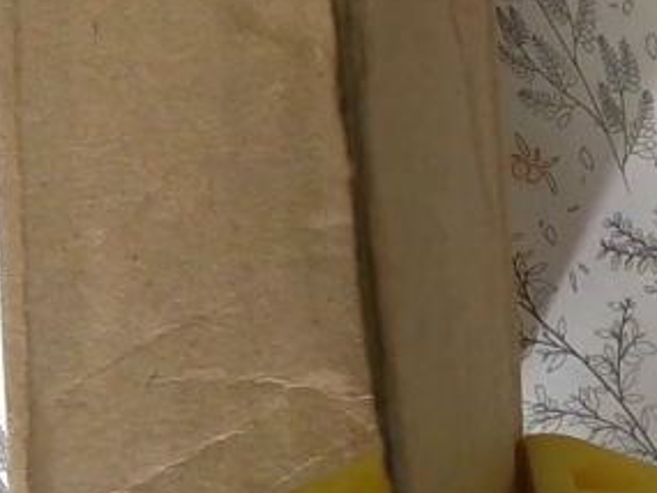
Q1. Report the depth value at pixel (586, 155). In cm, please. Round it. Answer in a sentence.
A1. The depth is 24 cm.

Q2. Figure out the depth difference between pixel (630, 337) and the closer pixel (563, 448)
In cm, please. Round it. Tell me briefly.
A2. Around 16 cm, I think.

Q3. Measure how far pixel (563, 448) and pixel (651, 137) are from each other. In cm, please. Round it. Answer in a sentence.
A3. I get 17 cm.

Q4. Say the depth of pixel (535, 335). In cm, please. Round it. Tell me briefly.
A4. 25 cm, roughly.

